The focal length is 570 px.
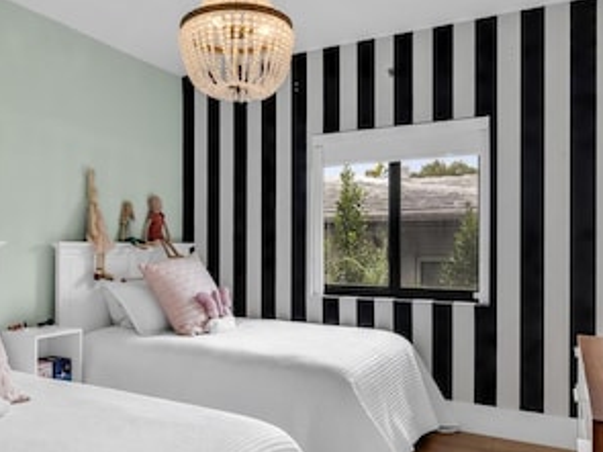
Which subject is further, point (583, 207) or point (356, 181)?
point (356, 181)

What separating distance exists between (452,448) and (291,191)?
6.10 ft

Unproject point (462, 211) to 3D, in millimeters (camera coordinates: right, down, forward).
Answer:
(942, -78, 3642)

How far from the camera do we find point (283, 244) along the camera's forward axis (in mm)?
3969

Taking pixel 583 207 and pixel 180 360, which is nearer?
pixel 180 360

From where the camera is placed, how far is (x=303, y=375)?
8.23 ft

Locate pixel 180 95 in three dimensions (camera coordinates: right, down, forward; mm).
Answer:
(-928, -978, 4280)

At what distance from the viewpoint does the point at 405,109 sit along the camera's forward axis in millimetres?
3652

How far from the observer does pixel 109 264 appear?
3.48 meters

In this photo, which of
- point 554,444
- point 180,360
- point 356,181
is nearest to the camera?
point 180,360

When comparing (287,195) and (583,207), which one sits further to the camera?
(287,195)

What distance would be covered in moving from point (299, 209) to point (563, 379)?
1820 mm

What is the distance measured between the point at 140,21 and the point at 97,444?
248cm

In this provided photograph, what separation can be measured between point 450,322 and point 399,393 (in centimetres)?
75

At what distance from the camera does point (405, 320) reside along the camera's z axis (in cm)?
364

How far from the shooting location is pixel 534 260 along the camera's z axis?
11.0ft

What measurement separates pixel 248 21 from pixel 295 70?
2109mm

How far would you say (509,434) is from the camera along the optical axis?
3347mm

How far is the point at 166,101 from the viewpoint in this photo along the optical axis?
412 cm

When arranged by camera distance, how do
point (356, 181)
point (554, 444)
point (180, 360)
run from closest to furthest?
point (180, 360)
point (554, 444)
point (356, 181)

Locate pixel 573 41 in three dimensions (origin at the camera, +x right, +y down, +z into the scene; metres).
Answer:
(1.40, -0.96, 3.31)

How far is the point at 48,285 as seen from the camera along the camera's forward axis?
3101 mm

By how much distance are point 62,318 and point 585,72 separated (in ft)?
10.3
